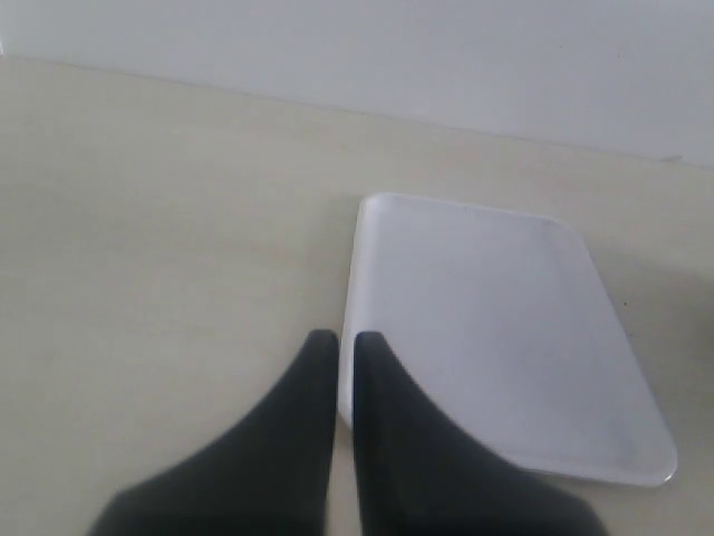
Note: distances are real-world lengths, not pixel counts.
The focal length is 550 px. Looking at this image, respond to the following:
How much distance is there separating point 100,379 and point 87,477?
0.062 m

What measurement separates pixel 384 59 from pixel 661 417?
1.526 feet

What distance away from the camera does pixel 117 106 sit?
0.611 meters

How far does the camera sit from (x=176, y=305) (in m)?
0.376

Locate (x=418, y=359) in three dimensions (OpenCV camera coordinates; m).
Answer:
(0.042, 0.077, 0.363)

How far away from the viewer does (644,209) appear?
57.6 cm

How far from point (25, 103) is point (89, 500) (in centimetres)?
47.9

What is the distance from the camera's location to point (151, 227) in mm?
443

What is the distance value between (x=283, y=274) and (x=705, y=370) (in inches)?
12.18

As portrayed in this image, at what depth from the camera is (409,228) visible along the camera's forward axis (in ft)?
1.596

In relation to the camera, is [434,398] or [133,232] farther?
[133,232]

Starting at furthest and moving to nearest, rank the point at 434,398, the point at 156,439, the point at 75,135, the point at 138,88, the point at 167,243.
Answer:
the point at 138,88, the point at 75,135, the point at 167,243, the point at 434,398, the point at 156,439

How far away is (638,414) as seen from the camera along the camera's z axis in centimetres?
35.0

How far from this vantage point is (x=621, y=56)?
615 mm

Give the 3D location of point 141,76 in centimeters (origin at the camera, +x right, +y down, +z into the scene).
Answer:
(-26.6, -20.7, 68.9)

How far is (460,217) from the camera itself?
0.513 meters

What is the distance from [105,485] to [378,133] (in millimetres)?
474

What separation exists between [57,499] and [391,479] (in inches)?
10.41

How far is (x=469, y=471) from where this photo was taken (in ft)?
0.213

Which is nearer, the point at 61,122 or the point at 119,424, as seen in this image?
the point at 119,424

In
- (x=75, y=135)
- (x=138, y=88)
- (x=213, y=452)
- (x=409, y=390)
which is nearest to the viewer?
(x=213, y=452)

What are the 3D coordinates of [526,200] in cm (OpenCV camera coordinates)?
(17.4, -4.3, 56.0)

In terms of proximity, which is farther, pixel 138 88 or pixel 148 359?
pixel 138 88
